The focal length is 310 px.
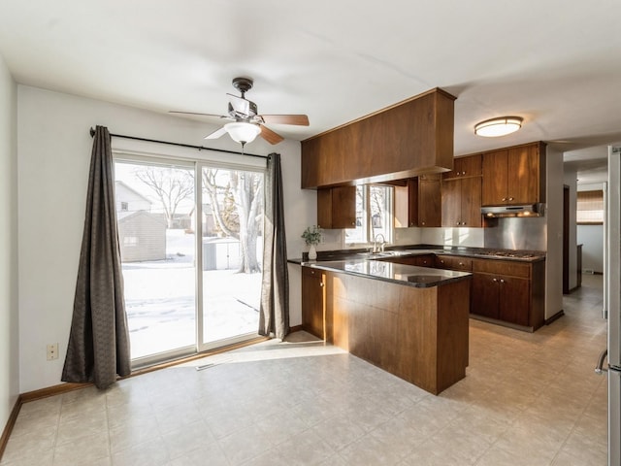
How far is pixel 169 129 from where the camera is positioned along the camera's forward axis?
319cm

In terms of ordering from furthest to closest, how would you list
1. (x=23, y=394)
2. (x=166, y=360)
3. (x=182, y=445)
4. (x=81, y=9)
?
(x=166, y=360) > (x=23, y=394) > (x=182, y=445) > (x=81, y=9)

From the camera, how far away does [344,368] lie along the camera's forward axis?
306 cm

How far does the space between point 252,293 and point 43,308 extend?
2.03 metres

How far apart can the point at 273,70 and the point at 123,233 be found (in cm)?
211

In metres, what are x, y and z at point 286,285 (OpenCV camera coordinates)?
(-0.30, 0.66, 3.87)

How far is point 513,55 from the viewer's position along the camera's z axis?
2.05m

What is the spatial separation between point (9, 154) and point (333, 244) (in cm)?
352

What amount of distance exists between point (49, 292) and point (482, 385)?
3826 millimetres

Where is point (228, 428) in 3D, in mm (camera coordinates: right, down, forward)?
(-579, 1380, 2178)

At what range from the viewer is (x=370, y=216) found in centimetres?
529

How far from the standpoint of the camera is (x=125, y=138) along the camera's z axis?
9.56 feet

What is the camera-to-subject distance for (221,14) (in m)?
1.66

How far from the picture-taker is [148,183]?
3.18m

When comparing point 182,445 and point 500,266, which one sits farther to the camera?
point 500,266

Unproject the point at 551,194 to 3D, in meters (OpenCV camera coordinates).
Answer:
(3.47, -0.55, 4.45)

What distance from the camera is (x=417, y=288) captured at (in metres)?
2.70

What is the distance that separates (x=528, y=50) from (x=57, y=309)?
4.08m

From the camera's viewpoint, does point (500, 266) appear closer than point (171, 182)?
No

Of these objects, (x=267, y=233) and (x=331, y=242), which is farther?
(x=331, y=242)

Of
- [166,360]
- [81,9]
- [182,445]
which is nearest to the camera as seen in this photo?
[81,9]

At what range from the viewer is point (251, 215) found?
3852mm

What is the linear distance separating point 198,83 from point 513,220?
15.7 feet
